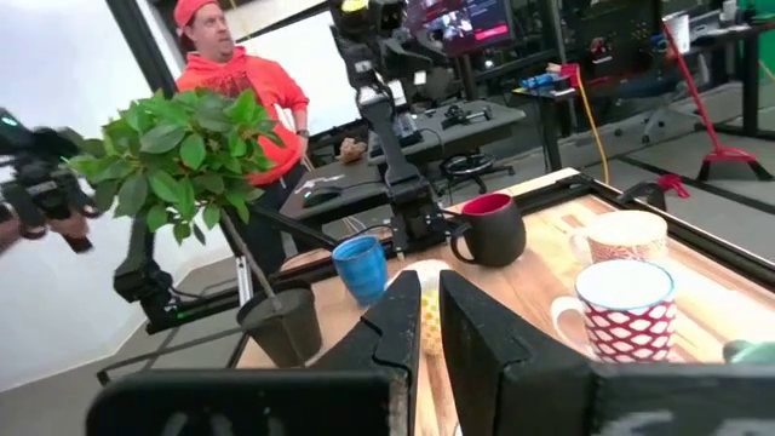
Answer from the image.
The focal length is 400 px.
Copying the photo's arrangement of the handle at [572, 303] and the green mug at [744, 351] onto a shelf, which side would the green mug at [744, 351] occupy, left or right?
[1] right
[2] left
1

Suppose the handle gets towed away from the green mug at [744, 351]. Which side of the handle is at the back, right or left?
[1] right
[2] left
1

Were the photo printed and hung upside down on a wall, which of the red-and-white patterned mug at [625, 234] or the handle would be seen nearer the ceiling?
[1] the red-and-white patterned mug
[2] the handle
2

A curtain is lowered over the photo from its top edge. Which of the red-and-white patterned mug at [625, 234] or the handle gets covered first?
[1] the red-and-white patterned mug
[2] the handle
1

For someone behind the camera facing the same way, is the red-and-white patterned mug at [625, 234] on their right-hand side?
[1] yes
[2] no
1

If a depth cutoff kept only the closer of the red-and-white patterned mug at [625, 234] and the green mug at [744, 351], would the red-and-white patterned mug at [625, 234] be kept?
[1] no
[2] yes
1

